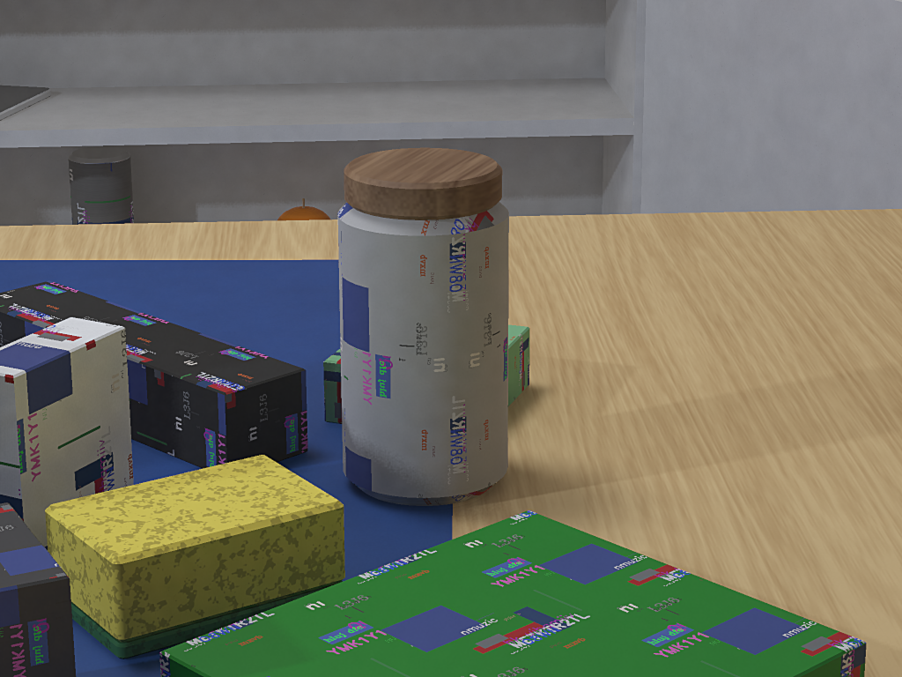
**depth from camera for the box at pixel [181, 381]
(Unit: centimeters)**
92.4

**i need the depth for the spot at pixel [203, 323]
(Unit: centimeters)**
112.2

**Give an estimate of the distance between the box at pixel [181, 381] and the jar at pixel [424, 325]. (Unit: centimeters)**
12.5

